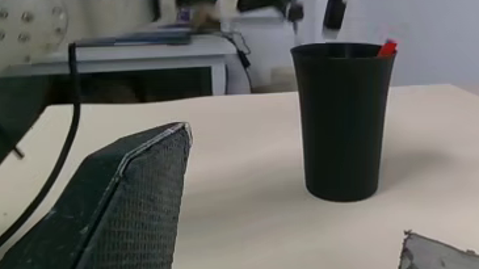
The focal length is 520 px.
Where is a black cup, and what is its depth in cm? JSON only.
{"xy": [349, 177], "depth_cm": 39.8}
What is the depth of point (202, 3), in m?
0.316
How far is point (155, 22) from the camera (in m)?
0.316
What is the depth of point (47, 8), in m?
0.270
